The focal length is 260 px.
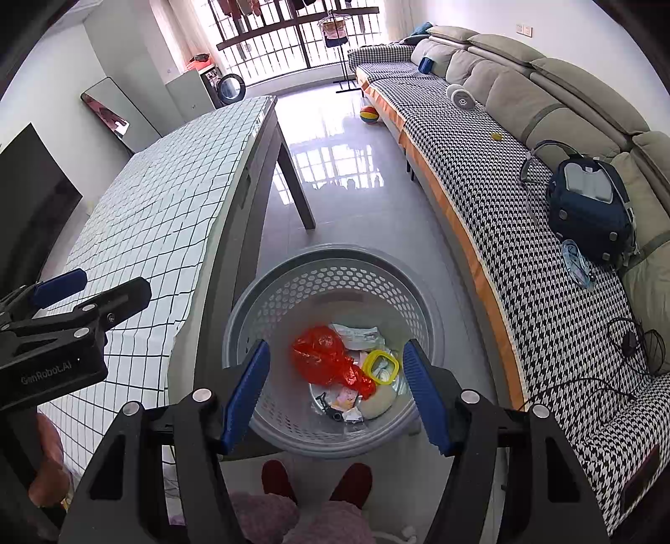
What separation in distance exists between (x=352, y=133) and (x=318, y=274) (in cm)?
196.8

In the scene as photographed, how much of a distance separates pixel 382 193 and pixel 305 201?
1.643 feet

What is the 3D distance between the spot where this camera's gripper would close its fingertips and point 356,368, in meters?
0.330

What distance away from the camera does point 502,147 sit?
814 millimetres

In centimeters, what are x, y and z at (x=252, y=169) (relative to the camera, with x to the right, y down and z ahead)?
(-19.1, -26.5, 52.2)

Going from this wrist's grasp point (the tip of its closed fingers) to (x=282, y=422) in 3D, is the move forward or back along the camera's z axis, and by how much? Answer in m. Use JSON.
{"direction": "forward", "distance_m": 0.159}

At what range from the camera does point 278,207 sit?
151.6cm

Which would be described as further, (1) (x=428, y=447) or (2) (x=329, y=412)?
(1) (x=428, y=447)

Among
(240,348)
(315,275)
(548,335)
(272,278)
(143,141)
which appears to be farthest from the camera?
(143,141)

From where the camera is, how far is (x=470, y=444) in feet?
0.183

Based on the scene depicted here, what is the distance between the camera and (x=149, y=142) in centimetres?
160.0

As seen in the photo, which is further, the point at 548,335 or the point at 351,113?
the point at 351,113

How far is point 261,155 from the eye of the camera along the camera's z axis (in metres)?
0.591

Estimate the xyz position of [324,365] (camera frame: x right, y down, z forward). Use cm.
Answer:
(-2.0, 14.1, 44.3)

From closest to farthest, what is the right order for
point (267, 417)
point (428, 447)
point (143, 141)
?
1. point (267, 417)
2. point (428, 447)
3. point (143, 141)

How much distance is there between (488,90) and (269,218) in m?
1.555

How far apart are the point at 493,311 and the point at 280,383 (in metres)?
0.560

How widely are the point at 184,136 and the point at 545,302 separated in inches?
50.81

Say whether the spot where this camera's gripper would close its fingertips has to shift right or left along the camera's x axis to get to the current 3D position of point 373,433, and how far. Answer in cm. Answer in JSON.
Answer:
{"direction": "right", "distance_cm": 3.6}

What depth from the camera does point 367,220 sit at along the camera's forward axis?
133.7 centimetres

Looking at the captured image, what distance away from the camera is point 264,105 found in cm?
68.3

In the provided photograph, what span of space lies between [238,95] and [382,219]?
2.948 meters

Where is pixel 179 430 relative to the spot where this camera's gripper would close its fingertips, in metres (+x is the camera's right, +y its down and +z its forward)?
(-0.048, 0.006, -0.072)

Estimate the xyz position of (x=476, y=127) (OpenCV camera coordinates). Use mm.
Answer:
(663, -752, 912)

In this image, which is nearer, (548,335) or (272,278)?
(272,278)

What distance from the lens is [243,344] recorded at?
1.054 ft

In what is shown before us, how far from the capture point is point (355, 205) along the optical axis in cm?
141.3
